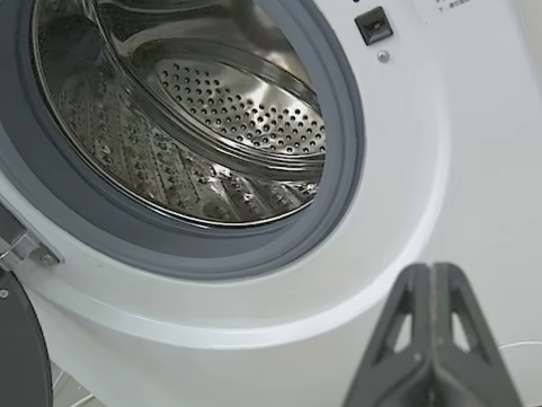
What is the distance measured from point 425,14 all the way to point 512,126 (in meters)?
0.107

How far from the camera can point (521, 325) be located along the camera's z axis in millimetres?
515

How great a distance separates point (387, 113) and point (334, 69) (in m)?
0.054

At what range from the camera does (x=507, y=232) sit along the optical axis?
0.461 meters

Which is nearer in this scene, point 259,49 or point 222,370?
point 222,370

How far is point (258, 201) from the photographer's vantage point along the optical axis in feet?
2.842

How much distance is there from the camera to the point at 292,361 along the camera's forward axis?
2.045 ft

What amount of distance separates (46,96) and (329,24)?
1.071 ft

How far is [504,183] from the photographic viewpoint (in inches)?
17.16

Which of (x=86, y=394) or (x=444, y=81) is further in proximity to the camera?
(x=86, y=394)

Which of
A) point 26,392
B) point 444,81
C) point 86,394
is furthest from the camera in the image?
point 86,394

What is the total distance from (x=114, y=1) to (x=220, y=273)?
490 mm

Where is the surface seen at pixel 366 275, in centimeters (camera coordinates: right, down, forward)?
(9.2, 7.1, 54.8)

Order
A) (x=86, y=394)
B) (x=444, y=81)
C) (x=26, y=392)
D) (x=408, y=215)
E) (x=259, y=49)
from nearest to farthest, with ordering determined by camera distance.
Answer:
(x=444, y=81)
(x=408, y=215)
(x=26, y=392)
(x=259, y=49)
(x=86, y=394)

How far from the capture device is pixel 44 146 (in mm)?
614

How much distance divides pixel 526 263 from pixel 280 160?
0.517 meters

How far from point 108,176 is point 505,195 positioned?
0.431m

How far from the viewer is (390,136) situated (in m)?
0.465

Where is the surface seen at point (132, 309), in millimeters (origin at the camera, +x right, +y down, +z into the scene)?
(-147, 117, 662)

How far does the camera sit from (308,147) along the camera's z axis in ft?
3.025

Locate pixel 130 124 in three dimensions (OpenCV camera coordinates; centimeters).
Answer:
(-20.0, -11.4, 92.0)

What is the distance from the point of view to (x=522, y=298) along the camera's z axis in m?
0.495

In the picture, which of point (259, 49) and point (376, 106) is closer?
point (376, 106)
